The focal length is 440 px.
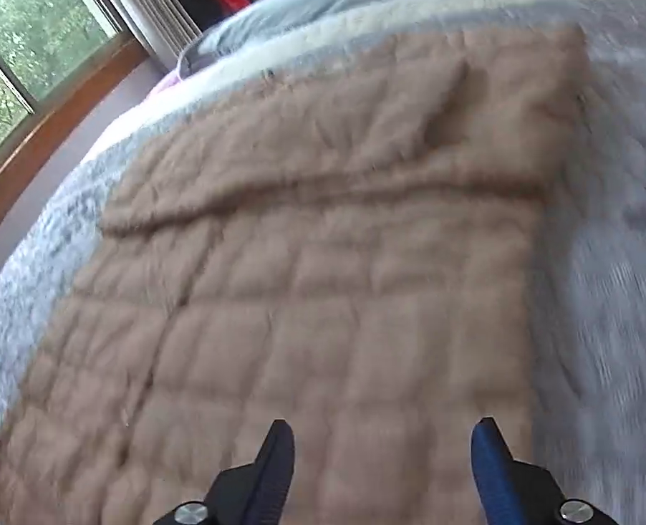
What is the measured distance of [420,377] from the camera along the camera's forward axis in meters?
0.199

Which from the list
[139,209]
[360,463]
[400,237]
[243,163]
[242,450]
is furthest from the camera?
[139,209]

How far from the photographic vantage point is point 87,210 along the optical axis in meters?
0.638

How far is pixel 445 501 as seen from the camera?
0.157m

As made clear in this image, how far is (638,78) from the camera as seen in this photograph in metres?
0.266

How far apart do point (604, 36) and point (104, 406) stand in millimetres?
551

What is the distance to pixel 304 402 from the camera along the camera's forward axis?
0.222 m

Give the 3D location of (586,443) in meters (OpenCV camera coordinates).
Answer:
(0.105, 0.071, 0.143)

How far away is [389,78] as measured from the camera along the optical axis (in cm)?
35.6

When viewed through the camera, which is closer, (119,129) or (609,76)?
(609,76)

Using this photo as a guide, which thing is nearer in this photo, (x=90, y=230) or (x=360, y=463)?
(x=360, y=463)

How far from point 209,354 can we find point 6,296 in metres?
0.630

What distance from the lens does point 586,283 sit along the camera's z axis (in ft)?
0.611

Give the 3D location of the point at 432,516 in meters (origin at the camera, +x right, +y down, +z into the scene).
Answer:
(0.043, 0.103, 0.155)

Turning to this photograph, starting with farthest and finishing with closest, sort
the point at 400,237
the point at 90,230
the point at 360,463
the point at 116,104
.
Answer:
1. the point at 116,104
2. the point at 90,230
3. the point at 400,237
4. the point at 360,463

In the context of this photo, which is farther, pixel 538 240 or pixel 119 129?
pixel 119 129

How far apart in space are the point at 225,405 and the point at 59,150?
1861mm

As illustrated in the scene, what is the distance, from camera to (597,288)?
182 millimetres

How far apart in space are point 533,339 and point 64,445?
356mm

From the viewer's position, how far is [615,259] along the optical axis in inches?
7.34

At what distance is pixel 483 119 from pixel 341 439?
215 millimetres

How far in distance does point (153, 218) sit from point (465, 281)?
1.097 ft

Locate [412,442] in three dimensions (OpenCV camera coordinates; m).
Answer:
(0.039, 0.080, 0.181)
